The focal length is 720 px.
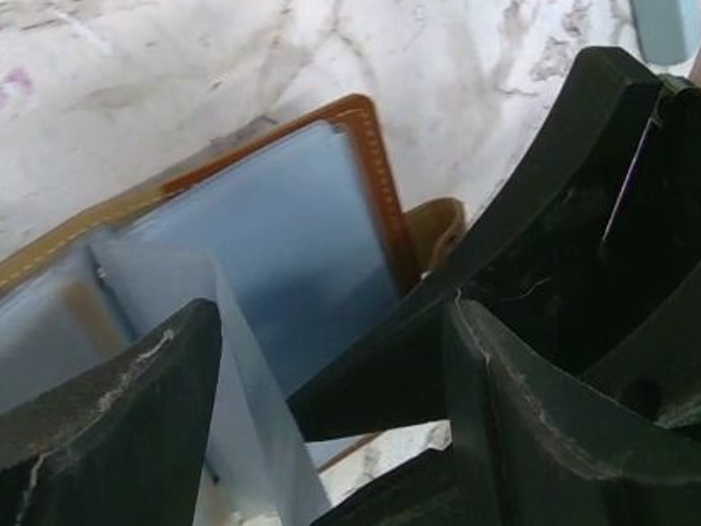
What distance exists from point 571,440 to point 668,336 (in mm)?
61

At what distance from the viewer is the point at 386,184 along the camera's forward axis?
0.193 m

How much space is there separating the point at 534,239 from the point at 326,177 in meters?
0.053

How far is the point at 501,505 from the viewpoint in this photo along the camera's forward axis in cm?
9.6

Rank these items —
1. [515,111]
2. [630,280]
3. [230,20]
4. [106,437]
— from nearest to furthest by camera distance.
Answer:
[106,437], [630,280], [230,20], [515,111]

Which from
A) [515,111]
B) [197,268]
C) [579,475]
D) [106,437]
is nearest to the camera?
[579,475]

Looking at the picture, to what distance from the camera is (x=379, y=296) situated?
0.657ft

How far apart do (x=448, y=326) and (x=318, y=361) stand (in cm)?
5.9

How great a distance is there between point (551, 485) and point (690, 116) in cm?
10.6

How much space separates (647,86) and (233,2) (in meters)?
0.109

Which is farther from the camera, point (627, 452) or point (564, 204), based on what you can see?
point (564, 204)

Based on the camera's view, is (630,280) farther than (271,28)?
No

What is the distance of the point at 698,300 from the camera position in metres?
0.123

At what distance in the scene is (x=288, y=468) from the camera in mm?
164

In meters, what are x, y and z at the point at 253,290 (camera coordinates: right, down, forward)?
(-0.024, 0.007, 0.180)

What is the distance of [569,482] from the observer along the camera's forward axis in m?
0.065

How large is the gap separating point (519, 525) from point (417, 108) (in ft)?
0.634

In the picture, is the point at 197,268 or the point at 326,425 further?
the point at 326,425

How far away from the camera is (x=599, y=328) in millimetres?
182

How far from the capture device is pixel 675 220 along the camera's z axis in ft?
0.505

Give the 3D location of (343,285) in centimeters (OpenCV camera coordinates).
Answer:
(-0.2, 0.6, 19.3)

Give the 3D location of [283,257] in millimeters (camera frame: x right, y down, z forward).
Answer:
(-17, -2, 181)

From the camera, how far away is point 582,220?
165 mm
